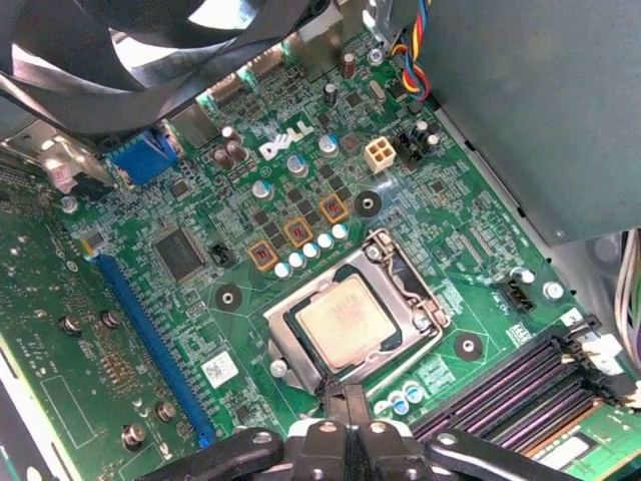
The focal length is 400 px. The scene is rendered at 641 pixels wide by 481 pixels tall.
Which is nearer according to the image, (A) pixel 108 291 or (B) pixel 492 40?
(B) pixel 492 40

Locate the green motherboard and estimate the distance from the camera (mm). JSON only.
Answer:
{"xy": [120, 400], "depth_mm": 132}

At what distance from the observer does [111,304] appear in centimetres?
16.3

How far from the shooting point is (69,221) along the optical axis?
186 mm

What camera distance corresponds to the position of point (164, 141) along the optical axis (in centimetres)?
18.4

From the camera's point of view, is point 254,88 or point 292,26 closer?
point 292,26

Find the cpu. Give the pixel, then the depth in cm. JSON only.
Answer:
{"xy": [348, 323], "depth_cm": 16.9}

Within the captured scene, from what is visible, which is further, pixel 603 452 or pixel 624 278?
pixel 624 278

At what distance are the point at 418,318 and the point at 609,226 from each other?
79 mm

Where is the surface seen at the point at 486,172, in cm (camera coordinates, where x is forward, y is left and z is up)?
(18.5, -7.7, 3.4)

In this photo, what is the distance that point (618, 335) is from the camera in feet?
0.58

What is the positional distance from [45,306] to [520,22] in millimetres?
175

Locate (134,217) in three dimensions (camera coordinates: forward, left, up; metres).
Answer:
(0.186, 0.088, 0.013)

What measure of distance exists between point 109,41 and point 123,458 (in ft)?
0.39

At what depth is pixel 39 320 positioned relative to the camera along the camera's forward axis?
0.12m

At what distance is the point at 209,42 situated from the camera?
0.431 feet

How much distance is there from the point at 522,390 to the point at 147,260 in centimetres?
17.3

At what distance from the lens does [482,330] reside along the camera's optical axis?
17.3 centimetres

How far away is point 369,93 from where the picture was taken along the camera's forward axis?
0.617 ft

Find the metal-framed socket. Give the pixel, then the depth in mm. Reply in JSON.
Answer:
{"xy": [396, 271], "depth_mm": 175}
